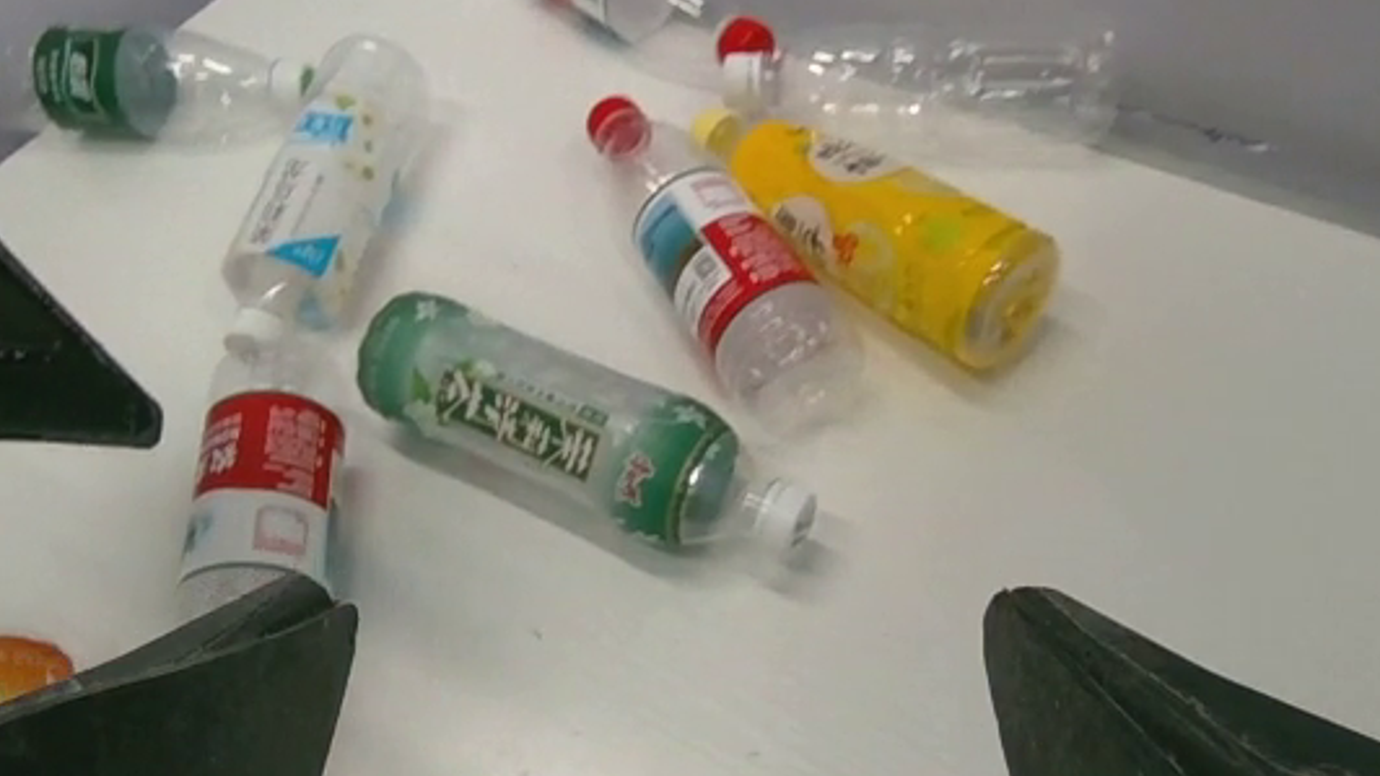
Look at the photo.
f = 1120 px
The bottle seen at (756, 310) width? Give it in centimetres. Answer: I'd estimate 5.7 cm.
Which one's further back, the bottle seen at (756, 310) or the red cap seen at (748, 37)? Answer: It's the red cap.
